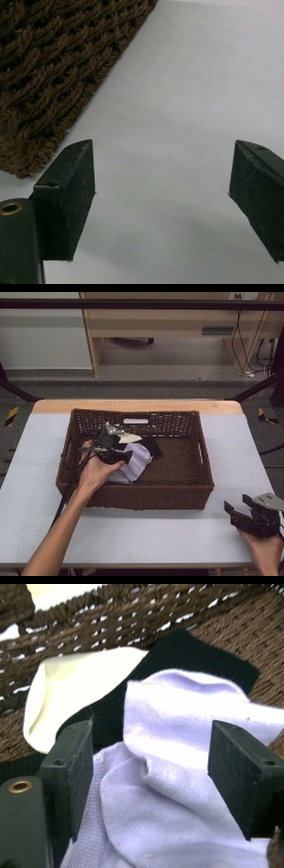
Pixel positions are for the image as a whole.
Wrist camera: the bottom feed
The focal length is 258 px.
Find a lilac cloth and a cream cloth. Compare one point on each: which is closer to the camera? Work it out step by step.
Lilac cloth: pixel (169, 726), depth ≈ 13.3 cm
Cream cloth: pixel (69, 691), depth ≈ 16.9 cm
Compare the depths: 13.3 < 16.9
Closer: lilac cloth
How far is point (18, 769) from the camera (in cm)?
15.3
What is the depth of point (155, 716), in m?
0.133
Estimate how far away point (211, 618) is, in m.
0.232
